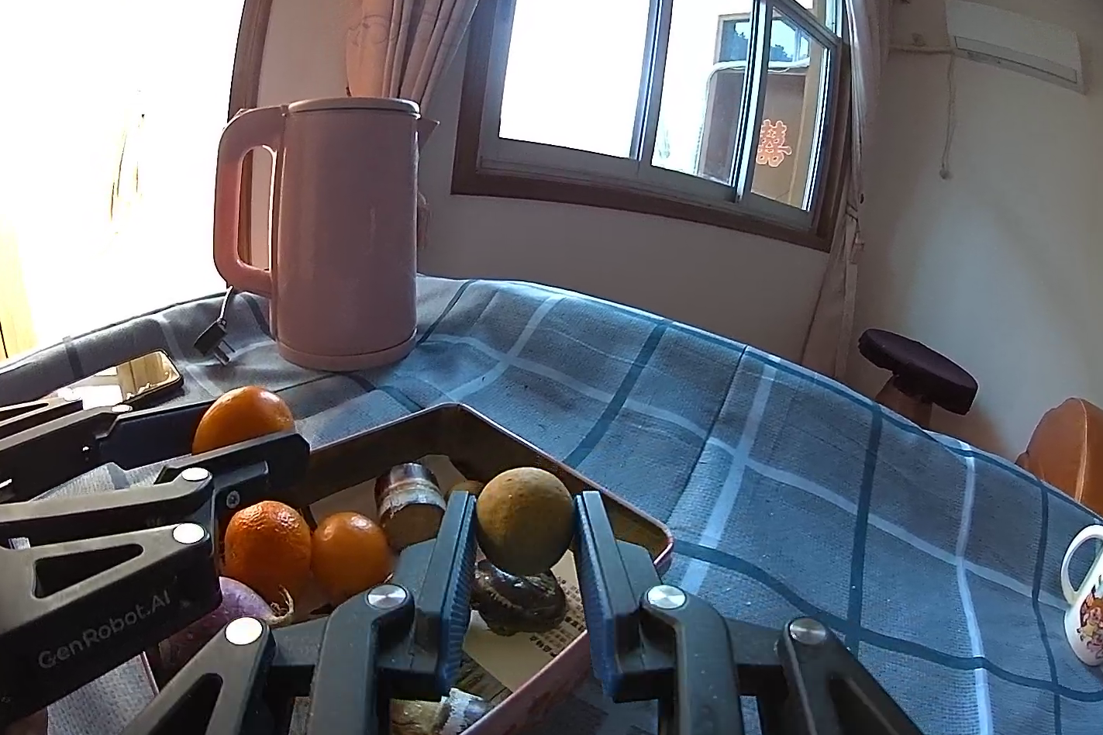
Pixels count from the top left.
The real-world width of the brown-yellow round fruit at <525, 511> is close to 2.3 centimeters.
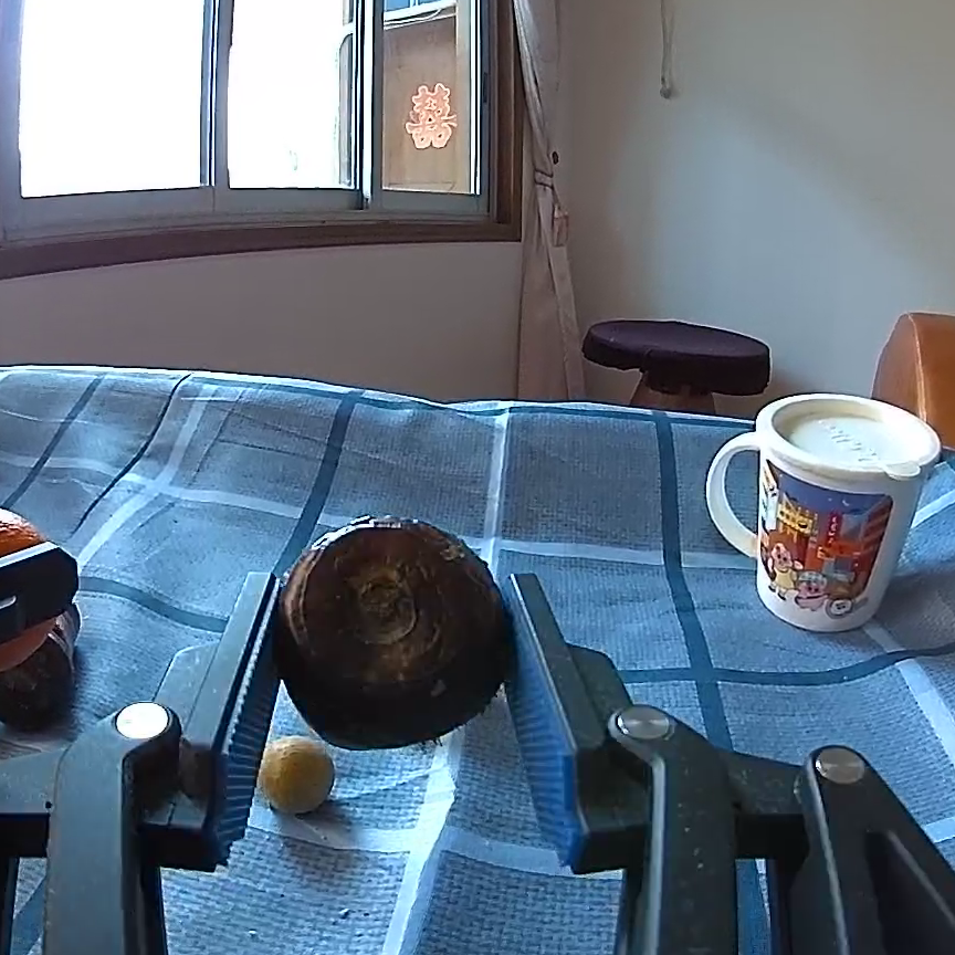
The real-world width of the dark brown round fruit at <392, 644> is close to 3.8 centimeters.
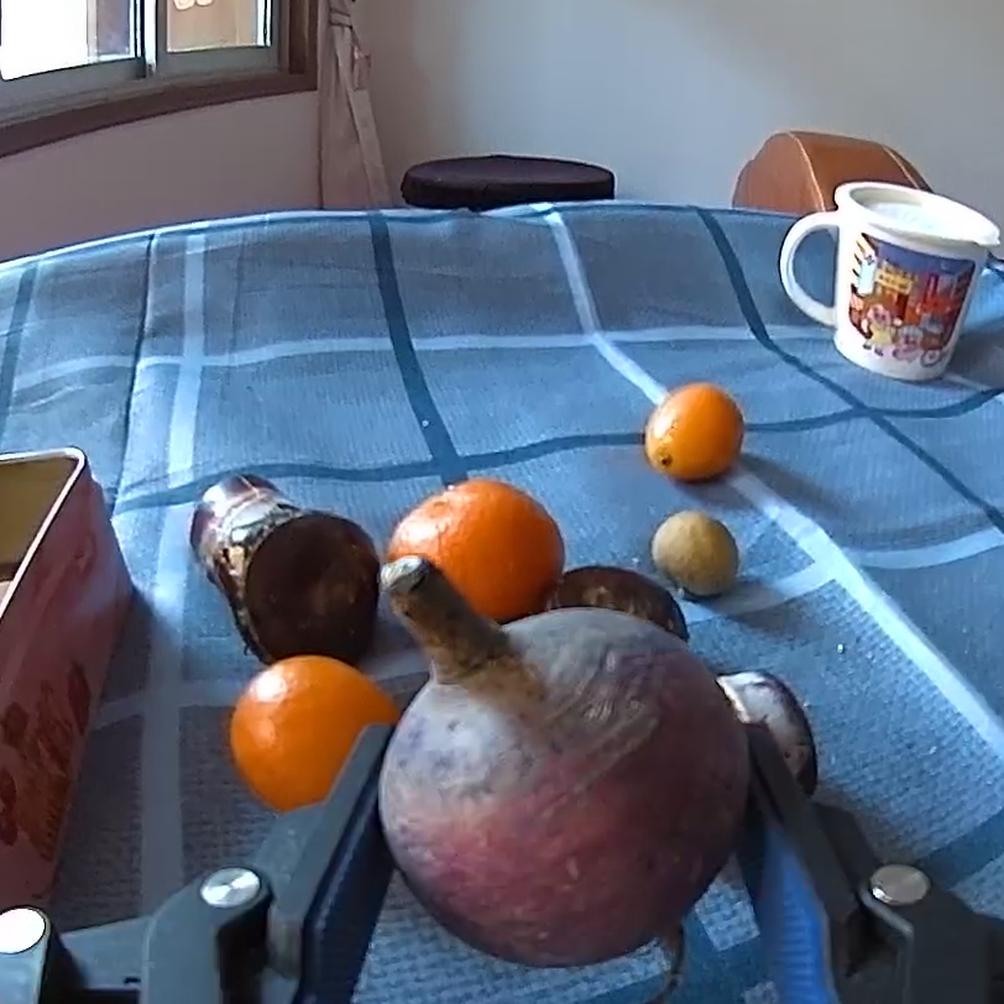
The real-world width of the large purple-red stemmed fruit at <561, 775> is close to 4.6 centimeters.
